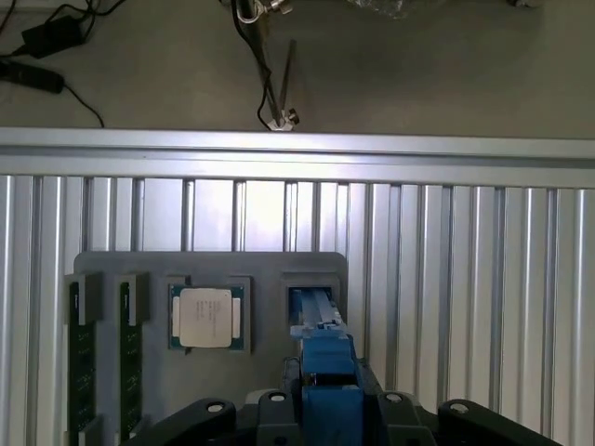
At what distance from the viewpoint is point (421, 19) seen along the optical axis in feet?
3.772

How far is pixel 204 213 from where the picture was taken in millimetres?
280

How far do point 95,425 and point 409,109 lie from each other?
113.1cm

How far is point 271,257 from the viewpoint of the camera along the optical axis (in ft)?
0.889

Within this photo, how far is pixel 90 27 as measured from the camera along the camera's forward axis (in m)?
1.114

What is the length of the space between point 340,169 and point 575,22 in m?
1.366

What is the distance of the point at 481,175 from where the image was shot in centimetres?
27.8

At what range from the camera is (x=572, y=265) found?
27.7cm

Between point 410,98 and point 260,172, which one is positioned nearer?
point 260,172

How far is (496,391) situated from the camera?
0.904 ft

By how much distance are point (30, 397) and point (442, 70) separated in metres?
1.257

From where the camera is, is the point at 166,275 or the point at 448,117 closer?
the point at 166,275

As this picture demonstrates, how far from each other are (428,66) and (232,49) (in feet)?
2.025

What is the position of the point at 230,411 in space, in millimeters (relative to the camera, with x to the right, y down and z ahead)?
(-19, 52, 103)

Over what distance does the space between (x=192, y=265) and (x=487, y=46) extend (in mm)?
1264

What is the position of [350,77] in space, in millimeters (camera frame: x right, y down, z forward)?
(169, -469, 1141)

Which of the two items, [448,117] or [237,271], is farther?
[448,117]

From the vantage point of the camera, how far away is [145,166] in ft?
0.921

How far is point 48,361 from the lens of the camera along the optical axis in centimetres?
28.0

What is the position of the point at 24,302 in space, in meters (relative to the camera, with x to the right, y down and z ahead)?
(-0.211, 0.058, 0.281)

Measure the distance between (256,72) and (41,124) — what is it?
697 millimetres
